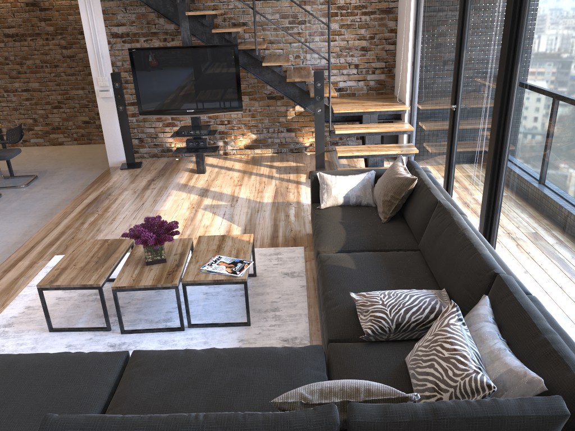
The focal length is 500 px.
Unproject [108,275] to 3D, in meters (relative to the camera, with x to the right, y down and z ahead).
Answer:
(-1.14, 0.33, 3.18)

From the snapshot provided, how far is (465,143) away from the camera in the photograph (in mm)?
4176

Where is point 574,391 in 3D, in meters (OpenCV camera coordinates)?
(0.94, 0.55, 1.63)

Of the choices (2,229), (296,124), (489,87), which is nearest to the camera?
(489,87)

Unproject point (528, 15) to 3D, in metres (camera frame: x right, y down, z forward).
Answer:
(1.45, -1.25, 3.00)

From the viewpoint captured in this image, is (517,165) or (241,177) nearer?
(517,165)

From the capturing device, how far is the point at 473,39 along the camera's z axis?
154 inches

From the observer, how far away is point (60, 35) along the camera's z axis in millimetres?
7944

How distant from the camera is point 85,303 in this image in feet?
11.5

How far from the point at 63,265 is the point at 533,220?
3.00 meters

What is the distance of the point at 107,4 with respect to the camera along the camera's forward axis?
6.14 metres

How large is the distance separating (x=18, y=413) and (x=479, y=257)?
2.21 meters

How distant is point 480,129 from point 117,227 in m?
3.33

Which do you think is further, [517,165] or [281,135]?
[281,135]

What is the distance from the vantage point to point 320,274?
3094 millimetres

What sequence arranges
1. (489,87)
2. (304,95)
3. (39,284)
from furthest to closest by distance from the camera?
1. (304,95)
2. (489,87)
3. (39,284)

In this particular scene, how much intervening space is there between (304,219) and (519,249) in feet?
6.64

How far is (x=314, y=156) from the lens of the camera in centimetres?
667

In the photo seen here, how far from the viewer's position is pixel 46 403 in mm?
2101

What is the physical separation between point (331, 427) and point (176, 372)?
37.1 inches

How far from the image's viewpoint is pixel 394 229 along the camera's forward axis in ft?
11.7

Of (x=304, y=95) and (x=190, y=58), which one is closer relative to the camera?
(x=190, y=58)

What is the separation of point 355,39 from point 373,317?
4813 mm
